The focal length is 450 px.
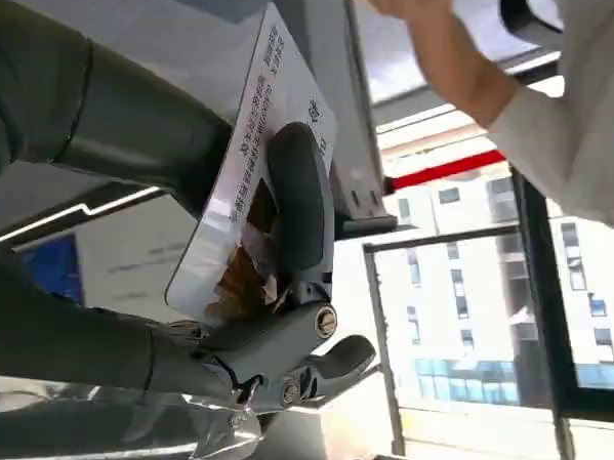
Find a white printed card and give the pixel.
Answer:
(252, 206)

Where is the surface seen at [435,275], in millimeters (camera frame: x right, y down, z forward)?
(1088, 385, 3803)

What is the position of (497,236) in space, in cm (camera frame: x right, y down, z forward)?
(148.9, 4.9, 350.6)

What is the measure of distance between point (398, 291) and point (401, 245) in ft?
1.36

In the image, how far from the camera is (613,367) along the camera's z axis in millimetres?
2865

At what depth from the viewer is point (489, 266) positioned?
3.55 meters

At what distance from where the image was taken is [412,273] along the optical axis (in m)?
3.91

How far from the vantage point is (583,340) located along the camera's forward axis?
297.3 centimetres

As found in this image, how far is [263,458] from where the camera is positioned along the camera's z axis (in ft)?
11.03

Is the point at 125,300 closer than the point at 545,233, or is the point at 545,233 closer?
the point at 545,233

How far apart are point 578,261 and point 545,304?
14.15 inches

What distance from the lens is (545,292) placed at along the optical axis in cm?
308.5

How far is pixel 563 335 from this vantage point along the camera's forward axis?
9.914 ft

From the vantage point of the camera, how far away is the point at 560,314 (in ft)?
9.96

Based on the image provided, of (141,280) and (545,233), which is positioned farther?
(141,280)

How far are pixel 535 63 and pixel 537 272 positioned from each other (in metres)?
1.51

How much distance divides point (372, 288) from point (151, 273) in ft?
6.96
